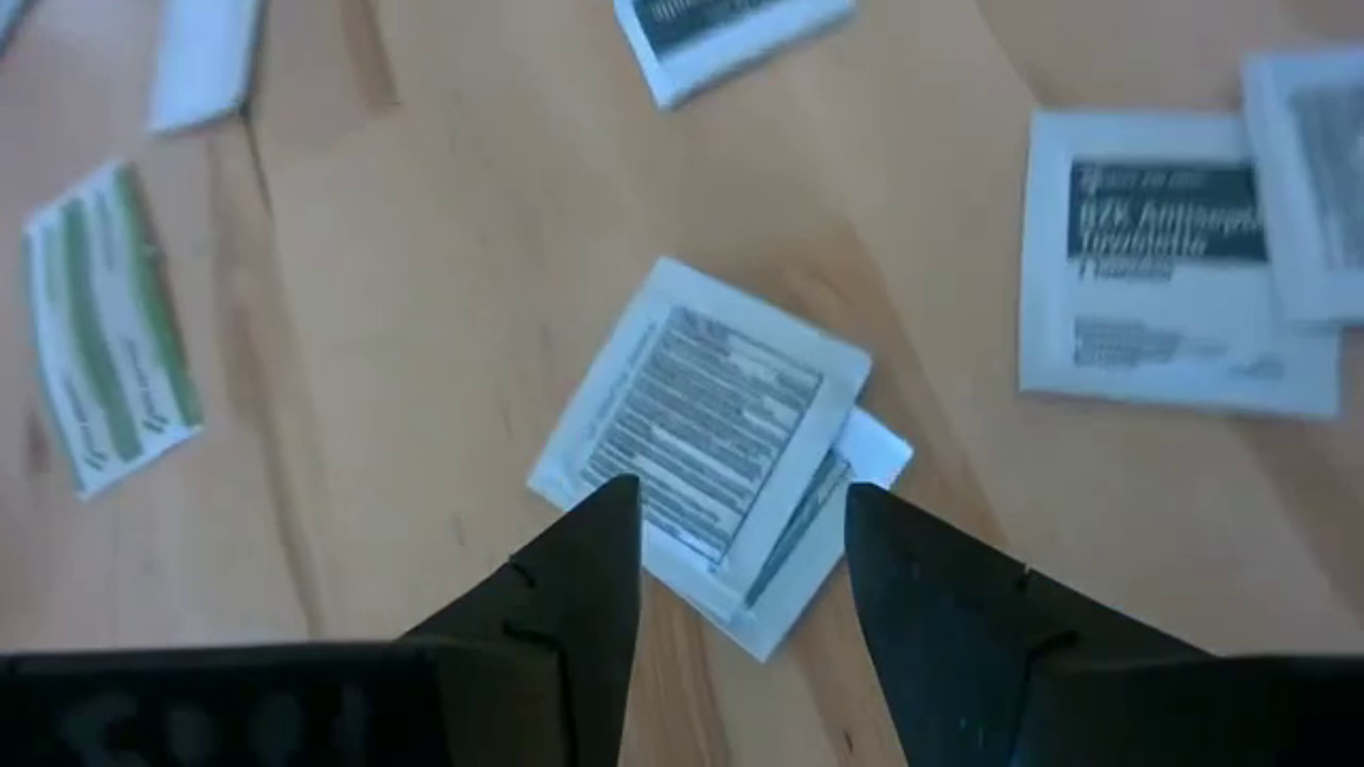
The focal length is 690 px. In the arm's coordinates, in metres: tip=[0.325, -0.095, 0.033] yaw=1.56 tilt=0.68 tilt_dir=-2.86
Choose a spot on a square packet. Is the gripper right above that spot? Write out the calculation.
Square packet: at (704, 435)
Spot straight below the gripper: (769, 524)
Error right in the image ≈ -0.012 m
Error up in the image ≈ 0.018 m
Image right, in the arm's axes = (cos(yaw), sin(yaw)) = (cos(1.56), sin(1.56)) = (0.011, 1.000)
Image up, in the arm's axes = (-sin(yaw), cos(yaw)) = (-1.000, 0.011)
Move = error right × image right + error up × image up = -0.012 × (0.011, 1.000) + 0.018 × (-1.000, 0.011) = (-0.018, -0.012) m
Target = tip + move = (0.325, -0.095) + (-0.018, -0.012) = (0.307, -0.107) m
Length of the move = √((-0.018)² + (-0.012)²) = 0.022 m
Lined up (within 0.02 m)? 0.022 ≥ 0.02, so no
